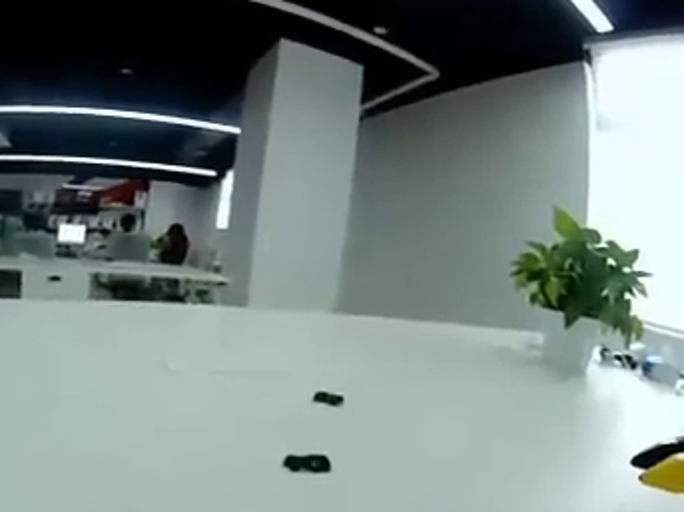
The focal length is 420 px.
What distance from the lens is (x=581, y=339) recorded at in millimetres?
850

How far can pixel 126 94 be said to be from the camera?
13.228 ft

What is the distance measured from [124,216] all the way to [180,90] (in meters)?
1.78

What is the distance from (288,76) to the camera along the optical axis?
10.391ft

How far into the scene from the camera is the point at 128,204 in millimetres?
4908

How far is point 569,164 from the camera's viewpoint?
242.9 centimetres

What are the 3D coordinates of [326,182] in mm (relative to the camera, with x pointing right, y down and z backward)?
(-115, -590, -3355)

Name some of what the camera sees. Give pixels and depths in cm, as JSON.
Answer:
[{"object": "white square column", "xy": [286, 178], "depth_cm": 317.1}, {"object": "potted plant", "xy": [581, 281], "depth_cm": 87.3}]

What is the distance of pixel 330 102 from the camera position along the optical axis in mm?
3367

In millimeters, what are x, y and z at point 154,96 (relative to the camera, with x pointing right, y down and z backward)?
(-1947, -1846, -4121)

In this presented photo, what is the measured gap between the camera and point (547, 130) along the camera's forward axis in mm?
2589

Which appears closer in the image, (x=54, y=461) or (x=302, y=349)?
(x=54, y=461)

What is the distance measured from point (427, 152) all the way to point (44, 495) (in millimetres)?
3647

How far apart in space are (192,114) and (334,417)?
483.5 cm

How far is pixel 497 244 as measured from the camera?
282.4 cm

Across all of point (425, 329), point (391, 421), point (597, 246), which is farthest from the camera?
point (425, 329)

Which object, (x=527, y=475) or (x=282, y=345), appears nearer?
(x=527, y=475)

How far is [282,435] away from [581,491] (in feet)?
0.85
